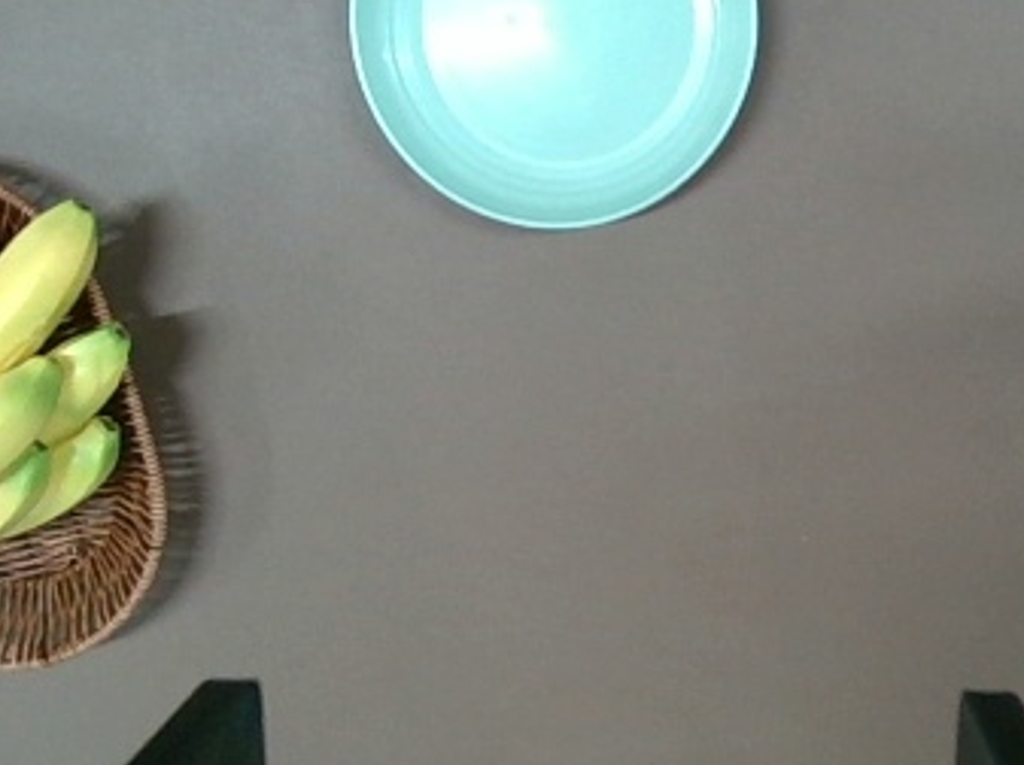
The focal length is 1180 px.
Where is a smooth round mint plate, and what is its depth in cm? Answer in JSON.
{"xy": [551, 13], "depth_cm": 58.7}
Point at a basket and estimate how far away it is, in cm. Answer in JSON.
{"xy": [19, 605], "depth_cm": 64.6}
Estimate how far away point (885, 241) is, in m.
0.612
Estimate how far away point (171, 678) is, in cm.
67.0
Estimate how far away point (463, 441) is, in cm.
63.8
